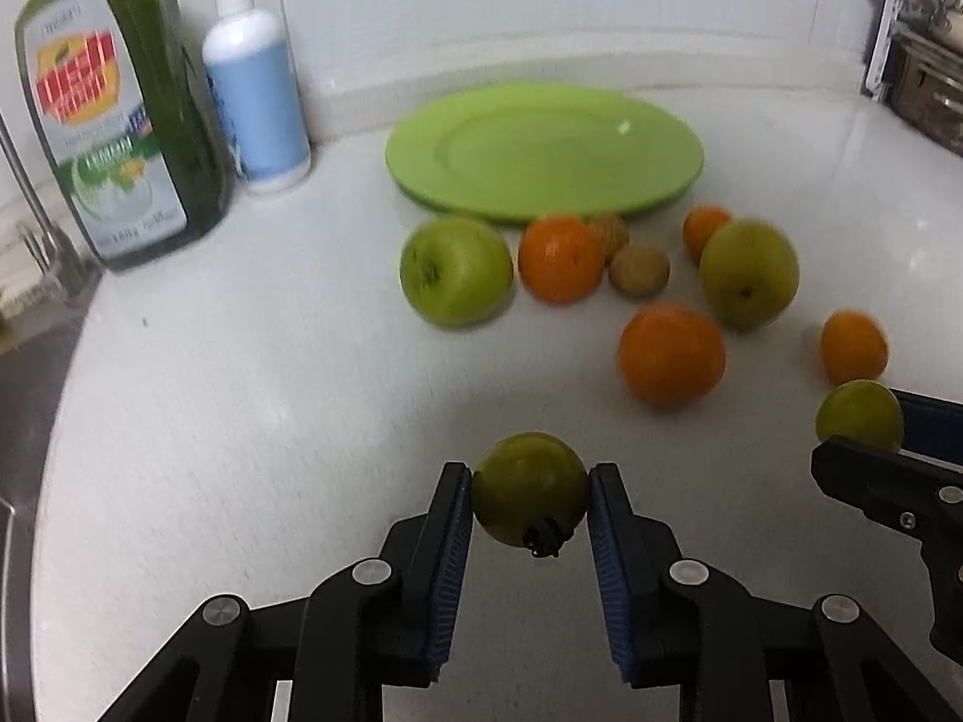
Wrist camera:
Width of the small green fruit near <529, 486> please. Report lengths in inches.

The span of the small green fruit near <529, 486> from edge to edge is 1.0 inches.

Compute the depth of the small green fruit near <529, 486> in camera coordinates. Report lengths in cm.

The small green fruit near <529, 486> is at a depth of 10.9 centimeters.

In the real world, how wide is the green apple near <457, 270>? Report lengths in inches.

In reality, the green apple near <457, 270> is 2.0 inches wide.

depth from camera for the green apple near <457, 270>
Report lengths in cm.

The distance between the lens and the green apple near <457, 270> is 20.4 centimeters.

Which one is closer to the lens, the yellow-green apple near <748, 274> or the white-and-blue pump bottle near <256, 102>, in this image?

Comparing the yellow-green apple near <748, 274> with the white-and-blue pump bottle near <256, 102>, the nearer to the camera is the yellow-green apple.

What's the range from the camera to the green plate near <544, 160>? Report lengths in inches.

The distance between the lens and the green plate near <544, 160> is 13.2 inches.

